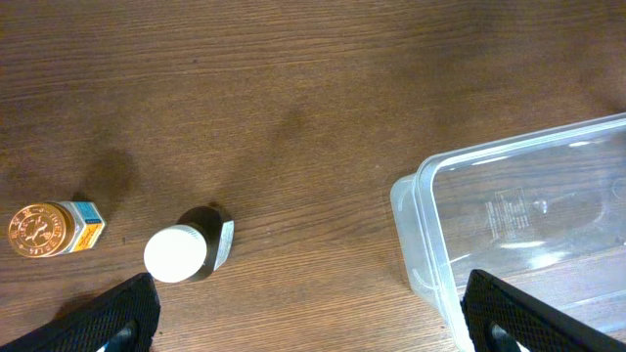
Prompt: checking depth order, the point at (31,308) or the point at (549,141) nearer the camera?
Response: point at (549,141)

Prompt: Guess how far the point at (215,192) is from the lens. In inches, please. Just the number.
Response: 11.3

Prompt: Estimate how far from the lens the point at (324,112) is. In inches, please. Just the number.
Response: 11.9

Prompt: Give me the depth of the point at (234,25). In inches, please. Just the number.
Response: 12.0

